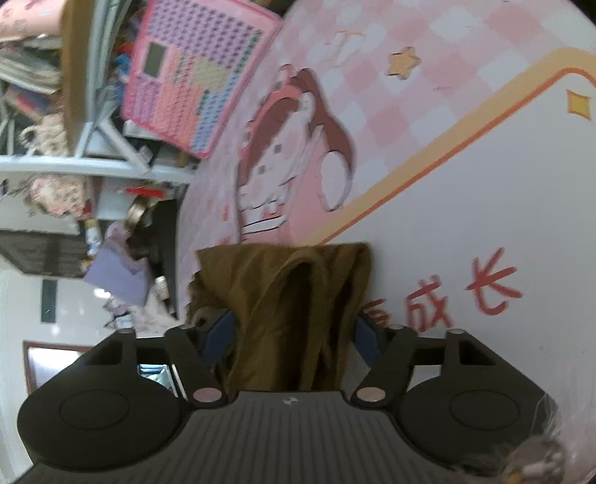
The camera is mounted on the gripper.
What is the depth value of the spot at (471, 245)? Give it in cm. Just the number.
10.7
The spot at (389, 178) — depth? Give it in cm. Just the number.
15.1
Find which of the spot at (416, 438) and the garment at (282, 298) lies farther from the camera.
garment at (282, 298)
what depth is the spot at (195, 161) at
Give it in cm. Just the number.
63.5
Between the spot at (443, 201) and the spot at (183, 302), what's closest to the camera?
spot at (443, 201)
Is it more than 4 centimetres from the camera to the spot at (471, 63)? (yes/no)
yes
